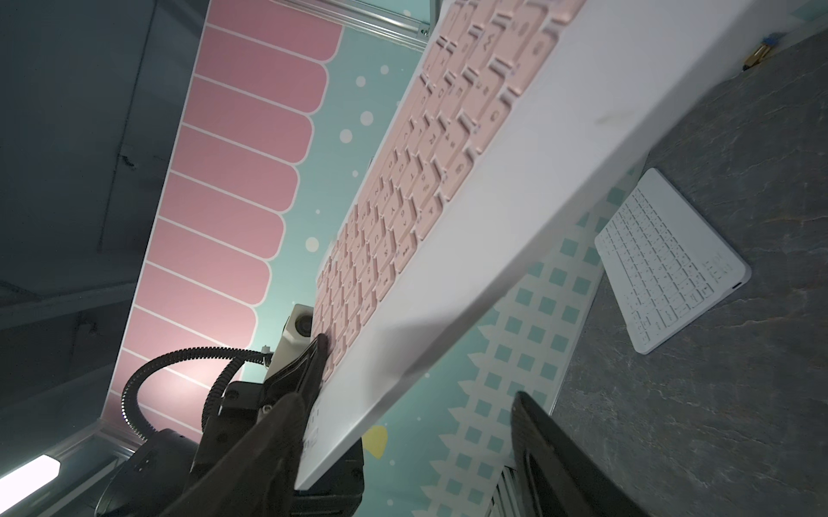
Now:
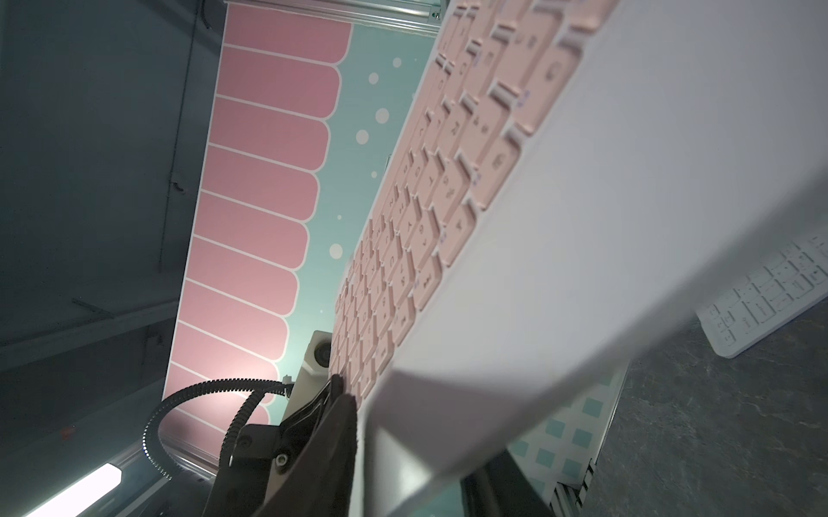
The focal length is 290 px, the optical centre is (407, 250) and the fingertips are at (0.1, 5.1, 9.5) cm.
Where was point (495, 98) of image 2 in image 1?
[493, 70]
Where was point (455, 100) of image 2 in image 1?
[457, 72]
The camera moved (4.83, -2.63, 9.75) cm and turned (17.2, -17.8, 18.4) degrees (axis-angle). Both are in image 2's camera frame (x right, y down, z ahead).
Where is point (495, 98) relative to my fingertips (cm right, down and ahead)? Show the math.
In image 1: (493, 70)
Lens distortion: small, but non-square pixels can throw off triangulation
Depth by eye: about 7.8 cm
Right of the camera: about 2.4 cm
Down from the camera: about -3.8 cm
Offset = (right, down, depth) - fingertips = (2.4, -3.8, 7.8) - (0.1, 5.1, 9.5) = (2.3, -8.9, -1.7) cm
Would closing now pinch that exact spot? no
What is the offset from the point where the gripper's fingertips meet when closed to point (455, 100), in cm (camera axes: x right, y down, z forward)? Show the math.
In image 1: (457, 72)
Lens distortion: small, but non-square pixels can throw off triangulation
Depth by eye: about 10.5 cm
Right of the camera: about 1.8 cm
Down from the camera: about -5.1 cm
Offset = (right, down, depth) - fingertips = (1.8, -5.1, 10.5) - (0.1, 5.1, 9.5) = (1.7, -10.2, 1.0) cm
Would closing now pinch that exact spot? no
